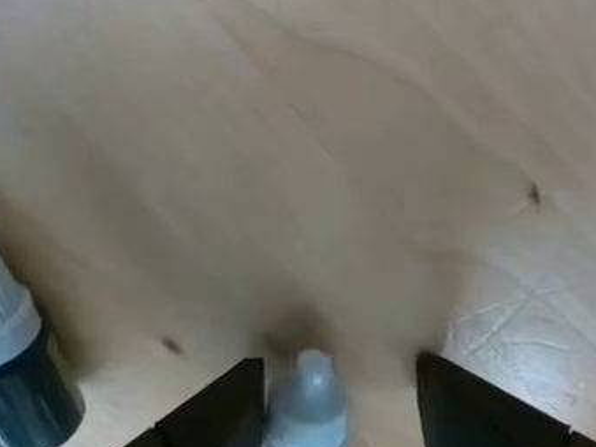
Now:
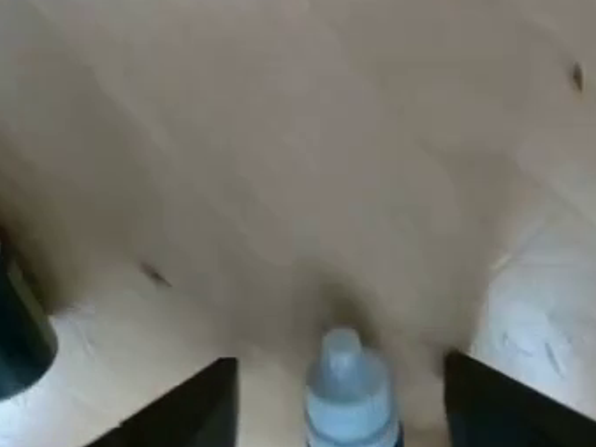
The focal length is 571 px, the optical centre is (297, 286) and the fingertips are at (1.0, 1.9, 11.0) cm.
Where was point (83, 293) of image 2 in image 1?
[108, 360]
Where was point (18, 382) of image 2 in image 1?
[49, 442]
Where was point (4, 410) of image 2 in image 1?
out of view
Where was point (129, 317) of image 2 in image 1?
[147, 383]
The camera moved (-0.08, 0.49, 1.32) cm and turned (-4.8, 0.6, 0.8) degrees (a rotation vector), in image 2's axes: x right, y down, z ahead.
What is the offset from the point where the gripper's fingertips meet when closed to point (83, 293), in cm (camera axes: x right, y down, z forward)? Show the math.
Same point in image 1: (108, 360)
Lens distortion: small
With the camera's turn undone = (108, 360) rotated by (4.8, -0.6, -0.8) degrees = (104, 315)
Disparity in y = 315 − 293 = 22 px
Pixels from centre = 315 − 286 = 29 px
Depth = (focal length × move down − pixels from centre × move ahead) ÷ disparity = (571 × 0.49 − 29 × 1.32) ÷ 22 = (279.79 − 38.28) ÷ 22 = 241.51 ÷ 22 = 11.0 cm
Right of the camera = (x − centre x) × depth ÷ focal length = (83 − 297) × 11.0 ÷ 571 = -4.1 cm
Down from the camera = (y − centre y) × depth ÷ focal length = (293 − 286) × 11.0 ÷ 571 = 0.1 cm
From the fingertips = (right, down, depth) − fingertips = (-4.1, 0.1, 11.0) − (1.0, 1.9, 11.0) = (-5.1, -1.8, 0.0) cm
If I closed now, would that point be between the fingertips? no
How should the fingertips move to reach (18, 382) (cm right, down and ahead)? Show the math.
Same point in image 1: (49, 442)
Lens distortion: small
With the camera's turn undone = (49, 442) rotated by (4.8, -0.6, -0.8) degrees = (49, 396)
Disparity in x = 49 − 18 = 31 px
Pixels from centre = 49 − 297 = -248 px
Depth = (focal length × move right − pixels from centre × move ahead) ÷ disparity = (571 × (-0.08) − (-248) × 1.32) ÷ 31 = (-45.68 − (-327.36)) ÷ 31 = 281.68 ÷ 31 = 9.1 cm
Right of the camera = (x − centre x) × depth ÷ focal length = (18 − 297) × 9.1 ÷ 571 = -4.4 cm
Down from the camera = (y − centre y) × depth ÷ focal length = (382 − 286) × 9.1 ÷ 571 = 1.5 cm
From the fingertips = (right, down, depth) − fingertips = (-4.4, 1.5, 9.1) − (1.0, 1.9, 11.0) = (-5.4, -0.4, -1.9) cm
If I closed now, would that point be between the fingertips? no
